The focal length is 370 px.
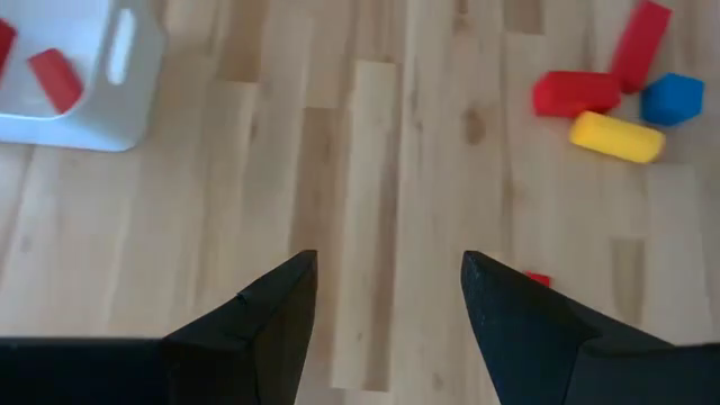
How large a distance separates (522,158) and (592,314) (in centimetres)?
27.6

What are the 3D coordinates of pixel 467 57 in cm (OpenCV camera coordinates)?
(9.7, -13.7, 33.5)

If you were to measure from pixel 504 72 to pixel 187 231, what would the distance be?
312 millimetres

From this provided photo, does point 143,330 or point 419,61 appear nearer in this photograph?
point 143,330

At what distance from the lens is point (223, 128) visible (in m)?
0.314

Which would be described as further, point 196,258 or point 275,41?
point 275,41

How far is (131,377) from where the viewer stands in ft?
0.116

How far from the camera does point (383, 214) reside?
306 mm

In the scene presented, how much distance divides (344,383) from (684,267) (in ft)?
0.990

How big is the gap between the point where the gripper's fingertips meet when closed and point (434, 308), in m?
0.200

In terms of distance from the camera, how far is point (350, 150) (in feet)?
1.033

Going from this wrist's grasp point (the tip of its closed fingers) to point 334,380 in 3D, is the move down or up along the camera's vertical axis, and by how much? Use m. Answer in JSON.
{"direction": "down", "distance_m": 0.116}

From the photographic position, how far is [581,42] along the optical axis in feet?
1.128

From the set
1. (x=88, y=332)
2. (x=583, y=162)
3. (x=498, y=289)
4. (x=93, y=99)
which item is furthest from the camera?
(x=583, y=162)

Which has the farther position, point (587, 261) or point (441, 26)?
point (441, 26)

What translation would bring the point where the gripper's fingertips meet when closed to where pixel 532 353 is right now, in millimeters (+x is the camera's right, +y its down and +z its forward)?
(23, 10, -38)

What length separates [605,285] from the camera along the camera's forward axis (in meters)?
0.302

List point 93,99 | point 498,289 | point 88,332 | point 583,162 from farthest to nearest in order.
point 583,162, point 88,332, point 93,99, point 498,289

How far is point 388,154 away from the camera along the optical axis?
315 millimetres

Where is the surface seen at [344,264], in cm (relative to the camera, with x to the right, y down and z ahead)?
(-1.4, 4.8, 29.7)

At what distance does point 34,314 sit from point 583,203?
0.456 metres

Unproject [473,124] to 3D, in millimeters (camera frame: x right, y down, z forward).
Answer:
(98, -73, 324)

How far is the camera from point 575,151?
12.72 inches

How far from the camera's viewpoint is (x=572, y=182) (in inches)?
12.49

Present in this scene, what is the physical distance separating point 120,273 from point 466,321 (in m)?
0.279

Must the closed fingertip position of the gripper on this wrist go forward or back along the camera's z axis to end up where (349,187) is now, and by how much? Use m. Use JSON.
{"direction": "forward", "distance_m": 0.199}

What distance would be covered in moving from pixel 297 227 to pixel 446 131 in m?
0.154
